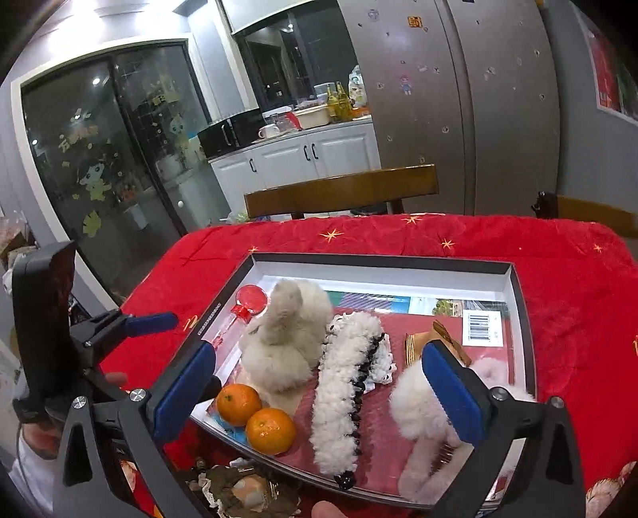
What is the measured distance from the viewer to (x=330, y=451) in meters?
0.12

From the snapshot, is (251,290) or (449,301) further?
(251,290)

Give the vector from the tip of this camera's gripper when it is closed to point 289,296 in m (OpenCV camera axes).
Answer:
(-0.020, -0.020, 0.031)

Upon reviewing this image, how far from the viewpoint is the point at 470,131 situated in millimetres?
740

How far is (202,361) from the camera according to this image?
0.09 meters

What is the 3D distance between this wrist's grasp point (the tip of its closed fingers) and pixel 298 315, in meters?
0.04

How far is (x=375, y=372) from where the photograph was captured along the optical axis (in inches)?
6.67

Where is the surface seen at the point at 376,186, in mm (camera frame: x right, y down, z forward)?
(141, -202, 557)

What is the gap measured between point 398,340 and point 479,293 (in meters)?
0.10

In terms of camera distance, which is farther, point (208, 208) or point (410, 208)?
point (208, 208)

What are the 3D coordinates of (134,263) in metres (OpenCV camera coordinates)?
(-1.248, -0.047, 1.326)

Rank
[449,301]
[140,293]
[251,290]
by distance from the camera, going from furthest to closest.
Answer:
1. [140,293]
2. [251,290]
3. [449,301]

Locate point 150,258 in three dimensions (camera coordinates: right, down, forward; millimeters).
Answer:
(-1194, -89, 1460)

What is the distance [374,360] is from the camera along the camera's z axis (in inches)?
6.86

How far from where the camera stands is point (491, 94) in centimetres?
58.8

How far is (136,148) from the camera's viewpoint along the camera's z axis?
3.881 ft

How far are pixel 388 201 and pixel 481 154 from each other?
64.1 centimetres

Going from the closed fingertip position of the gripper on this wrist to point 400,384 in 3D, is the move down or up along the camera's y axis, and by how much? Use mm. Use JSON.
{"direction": "down", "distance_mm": 35}

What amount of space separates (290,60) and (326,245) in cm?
192.4

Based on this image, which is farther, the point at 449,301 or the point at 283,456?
the point at 449,301

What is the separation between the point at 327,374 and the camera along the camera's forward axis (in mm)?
156

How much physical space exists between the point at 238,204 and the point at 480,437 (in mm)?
2088

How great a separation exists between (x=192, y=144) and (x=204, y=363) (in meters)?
2.16

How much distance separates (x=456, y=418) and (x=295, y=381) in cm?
12.1

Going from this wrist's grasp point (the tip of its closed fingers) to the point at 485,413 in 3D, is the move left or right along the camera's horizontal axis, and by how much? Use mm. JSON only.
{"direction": "right", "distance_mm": 52}

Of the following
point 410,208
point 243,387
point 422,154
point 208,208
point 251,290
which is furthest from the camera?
point 208,208

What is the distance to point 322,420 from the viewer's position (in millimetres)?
132
